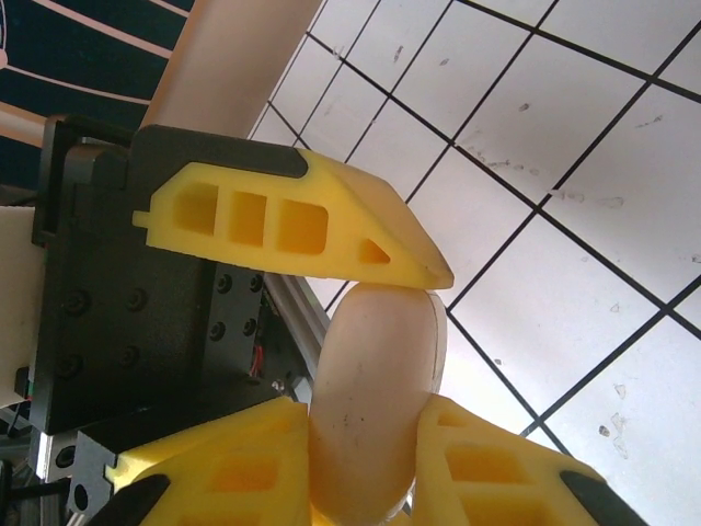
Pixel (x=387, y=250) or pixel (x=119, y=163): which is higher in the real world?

Pixel (x=119, y=163).

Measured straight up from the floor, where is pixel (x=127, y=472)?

25.4 centimetres.

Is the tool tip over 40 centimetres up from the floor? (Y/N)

N.

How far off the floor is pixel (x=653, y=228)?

0.0 centimetres.

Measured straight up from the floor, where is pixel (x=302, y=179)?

24.3 centimetres.

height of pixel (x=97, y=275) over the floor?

26.3 centimetres.

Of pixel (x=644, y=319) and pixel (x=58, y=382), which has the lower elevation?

Pixel (x=644, y=319).

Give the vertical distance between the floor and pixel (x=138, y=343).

24.8 centimetres.

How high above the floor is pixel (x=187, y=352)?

23.2 centimetres.

